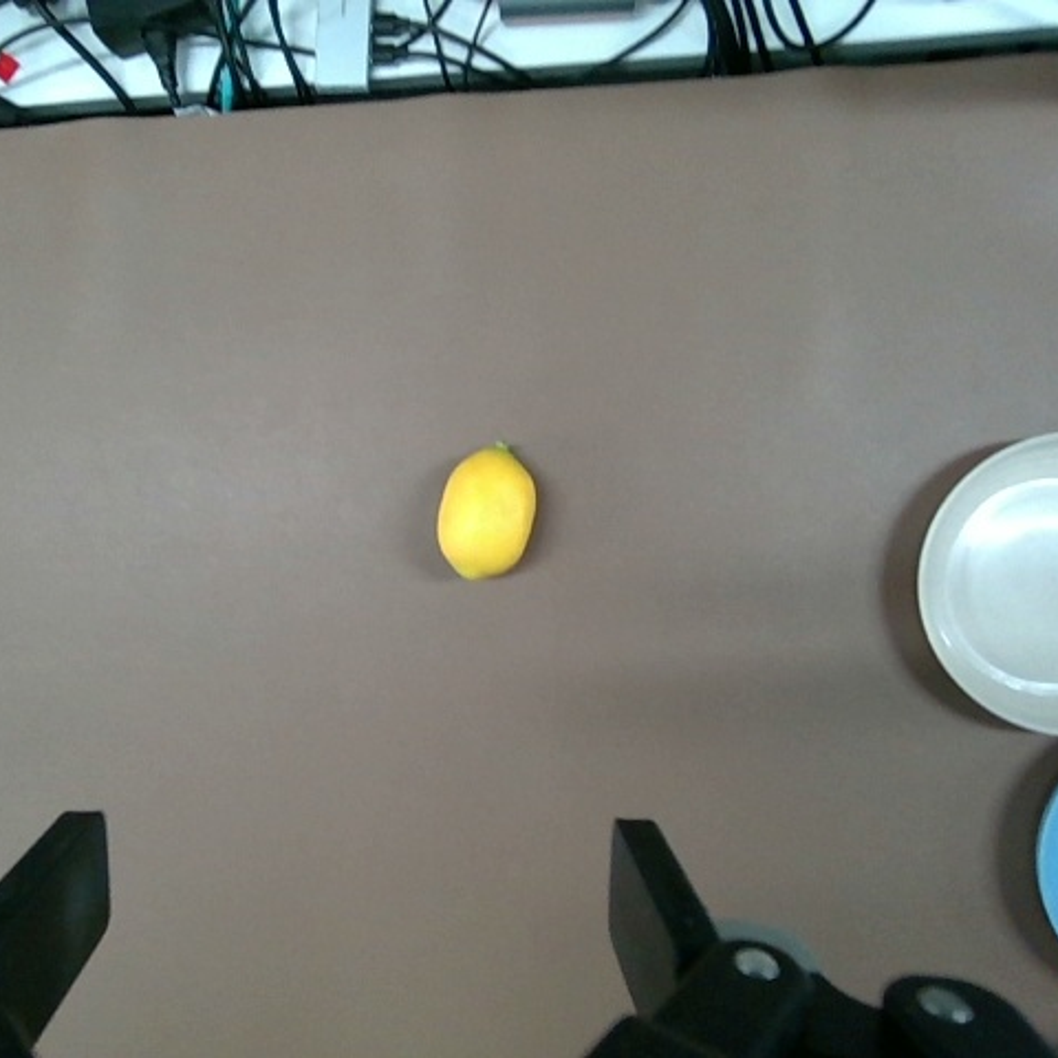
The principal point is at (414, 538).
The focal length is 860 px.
> Write the position of the lemon relative to the camera as x, y, z, in metres, using the axes x right, y down, z forward.
(0.047, -0.026, 0.548)
